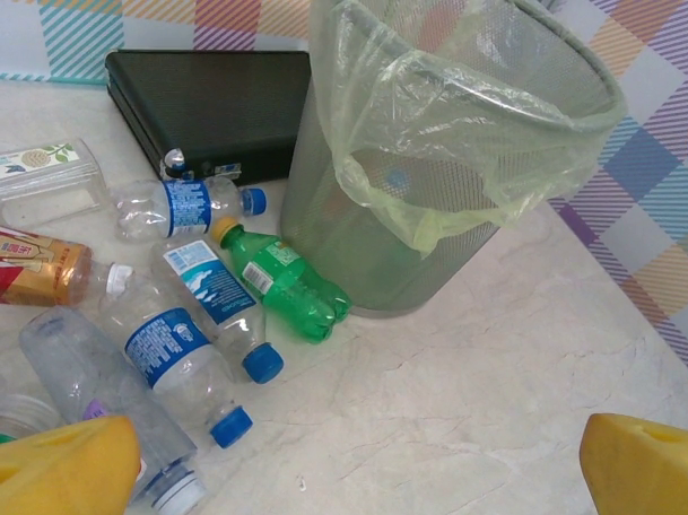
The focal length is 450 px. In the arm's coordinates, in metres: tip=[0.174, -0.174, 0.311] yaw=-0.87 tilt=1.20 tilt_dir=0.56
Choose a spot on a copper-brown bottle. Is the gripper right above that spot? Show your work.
Copper-brown bottle: at (45, 271)
Where the gripper would land: below the image
Offset right in the image ≈ -0.170 m
Offset up in the image ≈ 0.196 m
Image right, in the arm's axes = (cos(yaw), sin(yaw)) = (cos(-0.87), sin(-0.87)) = (0.645, -0.764)
Image up, in the arm's axes = (-sin(yaw), cos(yaw)) = (0.764, 0.645)
Move = offset right * image right + offset up * image up = -0.170 * (0.645, -0.764) + 0.196 * (0.764, 0.645) = (0.040, 0.256) m
Goal = tip + move = (0.174, -0.174) + (0.040, 0.256) = (0.214, 0.082) m
Length of the move = sqrt(0.040^2 + 0.256^2) = 0.259 m
Lined up (within 0.02 m)? 0.259 >= 0.02, so no
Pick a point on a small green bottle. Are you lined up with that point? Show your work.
Small green bottle: at (285, 290)
Where the gripper would land: below the image
Offset right in the image ≈ 0.020 m
Offset up in the image ≈ 0.230 m
Image right, in the arm's axes = (cos(yaw), sin(yaw)) = (cos(-0.87), sin(-0.87)) = (0.645, -0.764)
Image up, in the arm's axes = (-sin(yaw), cos(yaw)) = (0.764, 0.645)
Move = offset right * image right + offset up * image up = 0.020 * (0.645, -0.764) + 0.230 * (0.764, 0.645) = (0.189, 0.133) m
Goal = tip + move = (0.174, -0.174) + (0.189, 0.133) = (0.363, -0.041) m
Length of the move = sqrt(0.189^2 + 0.133^2) = 0.231 m
Lined up (within 0.02 m)? 0.231 >= 0.02, so no
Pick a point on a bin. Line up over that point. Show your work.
Bin: at (373, 265)
Where the gripper would land: below the image
Offset right in the image ≈ 0.093 m
Offset up in the image ≈ 0.246 m
Image right, in the arm's axes = (cos(yaw), sin(yaw)) = (cos(-0.87), sin(-0.87)) = (0.645, -0.764)
Image up, in the arm's axes = (-sin(yaw), cos(yaw)) = (0.764, 0.645)
Move = offset right * image right + offset up * image up = 0.093 * (0.645, -0.764) + 0.246 * (0.764, 0.645) = (0.248, 0.088) m
Goal = tip + move = (0.174, -0.174) + (0.248, 0.088) = (0.422, -0.086) m
Length of the move = sqrt(0.248^2 + 0.088^2) = 0.263 m
Lined up before moving (within 0.02 m)? 0.263 >= 0.02, so no
